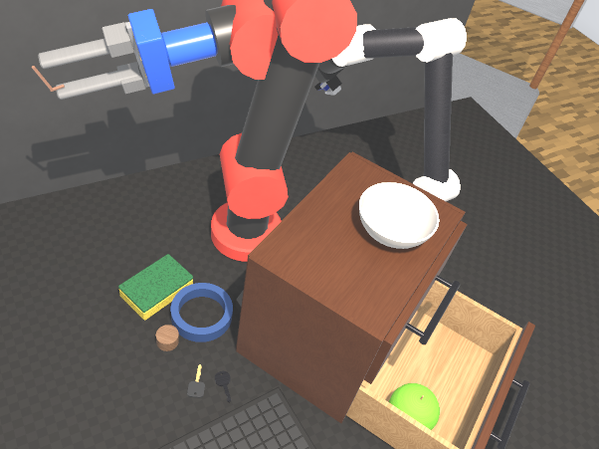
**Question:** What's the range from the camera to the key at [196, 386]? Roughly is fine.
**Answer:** Roughly 87 centimetres.

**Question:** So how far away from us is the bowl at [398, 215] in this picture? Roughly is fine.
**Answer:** It's roughly 83 centimetres from the lens.

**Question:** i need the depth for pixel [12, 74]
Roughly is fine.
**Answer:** Maybe 101 centimetres.

